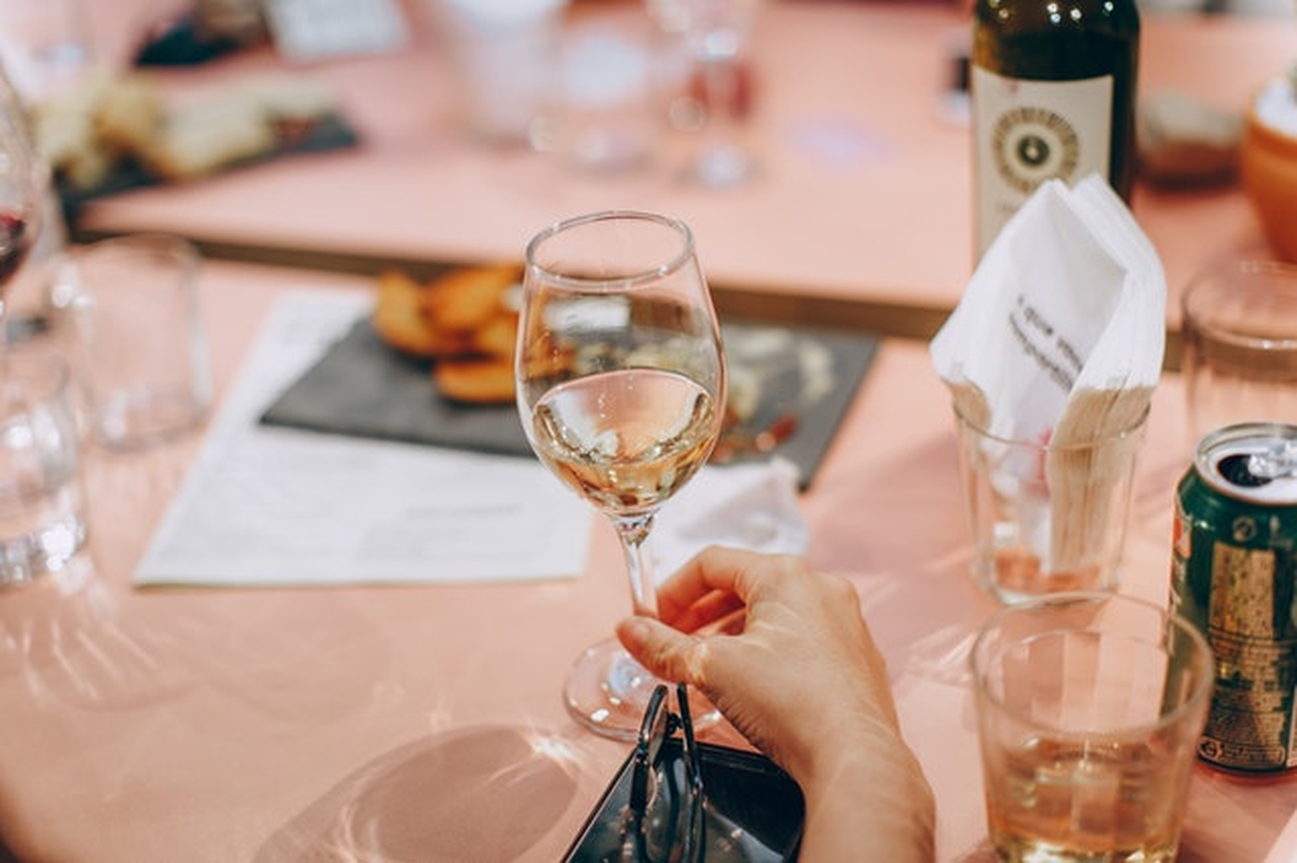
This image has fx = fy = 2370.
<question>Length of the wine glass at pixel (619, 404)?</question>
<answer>around 0.200 m</answer>
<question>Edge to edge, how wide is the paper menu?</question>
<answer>around 0.183 m</answer>
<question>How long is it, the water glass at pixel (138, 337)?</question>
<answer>around 0.103 m</answer>
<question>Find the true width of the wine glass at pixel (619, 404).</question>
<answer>around 0.078 m</answer>
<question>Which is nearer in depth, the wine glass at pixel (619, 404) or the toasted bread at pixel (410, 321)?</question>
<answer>the wine glass</answer>
